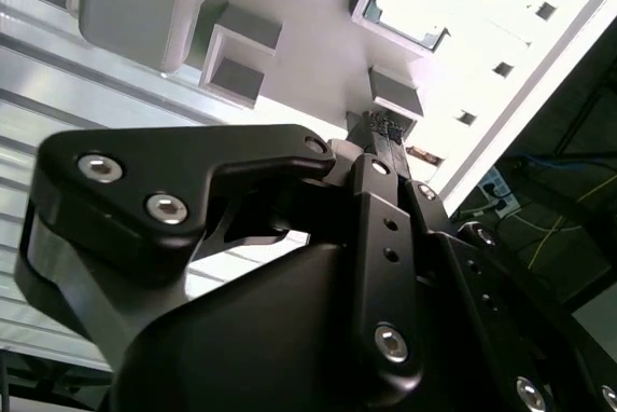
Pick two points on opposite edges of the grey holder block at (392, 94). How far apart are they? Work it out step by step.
Physical size ≈ 3.5 cm
Edge pixels: (369, 82), (421, 109)
Apparent size = √((421 − 369)² + (109 − 82)²) = 59 px
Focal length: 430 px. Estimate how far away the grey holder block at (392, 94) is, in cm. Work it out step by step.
Distance = focal length × physical size / apparent size = 430 × 3.5 / 59 = 25.5 cm
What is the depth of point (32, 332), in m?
0.451
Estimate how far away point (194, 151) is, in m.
0.090
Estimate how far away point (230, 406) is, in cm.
5.7
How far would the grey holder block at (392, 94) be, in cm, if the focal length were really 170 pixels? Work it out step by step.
Distance = focal length × physical size / apparent size = 170 × 3.5 / 59 = 10.1 cm
